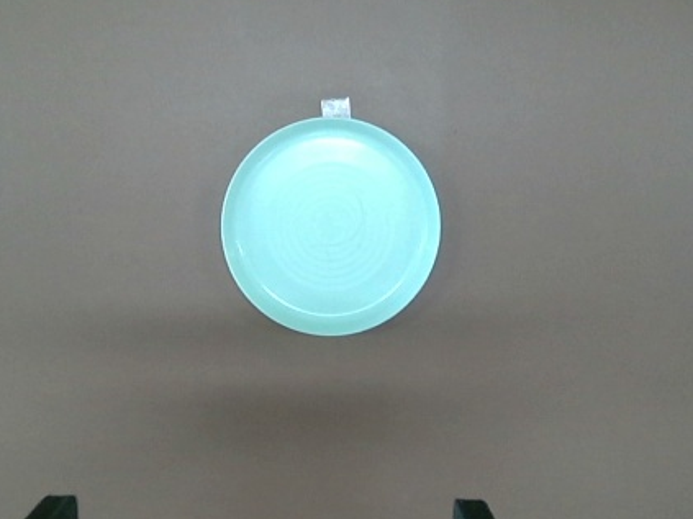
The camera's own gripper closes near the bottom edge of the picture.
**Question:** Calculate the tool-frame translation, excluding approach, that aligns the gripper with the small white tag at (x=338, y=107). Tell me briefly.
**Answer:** Shift 3.5 cm right and 17.0 cm up.

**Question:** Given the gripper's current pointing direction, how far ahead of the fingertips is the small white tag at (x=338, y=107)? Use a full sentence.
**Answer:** The axial distance from the jaws to the small white tag at (x=338, y=107) is 39.2 cm.

